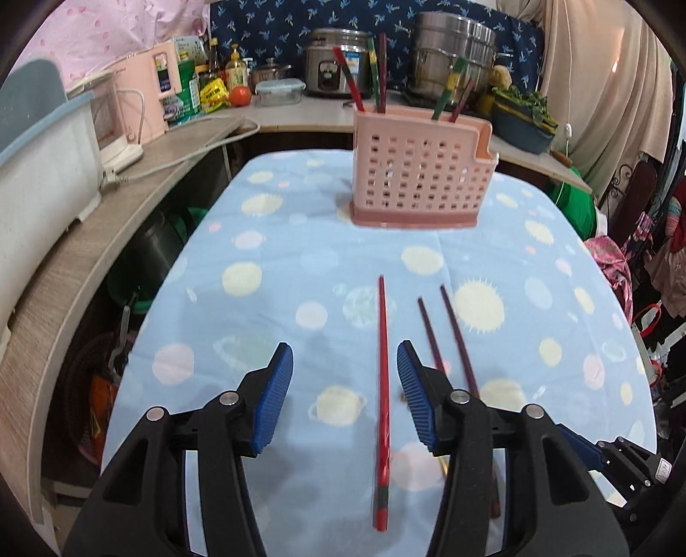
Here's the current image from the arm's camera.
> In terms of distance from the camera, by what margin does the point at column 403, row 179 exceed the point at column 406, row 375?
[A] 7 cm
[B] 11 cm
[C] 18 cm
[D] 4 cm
[C]
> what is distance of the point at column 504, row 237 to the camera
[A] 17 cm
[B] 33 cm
[B]
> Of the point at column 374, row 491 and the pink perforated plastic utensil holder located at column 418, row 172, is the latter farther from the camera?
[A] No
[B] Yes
[B]
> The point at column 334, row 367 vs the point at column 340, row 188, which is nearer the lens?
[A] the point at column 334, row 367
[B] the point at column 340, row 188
[A]
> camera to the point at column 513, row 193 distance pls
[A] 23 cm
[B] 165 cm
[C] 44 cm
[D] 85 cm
[C]
